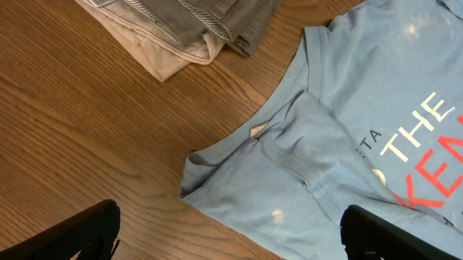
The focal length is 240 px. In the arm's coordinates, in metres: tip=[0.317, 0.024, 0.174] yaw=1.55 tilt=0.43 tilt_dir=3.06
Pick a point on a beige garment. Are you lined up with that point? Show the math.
Beige garment: at (147, 40)
Where the gripper would land: (227, 154)
Gap right in the image ≈ -0.085 m
Gap up in the image ≈ 0.123 m
Image right, in the arm's axes = (cos(yaw), sin(yaw)) = (cos(1.55), sin(1.55)) = (0.021, 1.000)
Image up, in the arm's axes = (-sin(yaw), cos(yaw)) = (-1.000, 0.021)
Move = gap right × image right + gap up × image up = -0.085 × (0.021, 1.000) + 0.123 × (-1.000, 0.021) = (-0.125, -0.082) m
New position = tip + move = (0.317, 0.024) + (-0.125, -0.082) = (0.192, -0.058) m
Length of the move = √((-0.125)² + (-0.082)²) = 0.149 m
Lined up (within 0.02 m)? 0.149 ≥ 0.02, so no
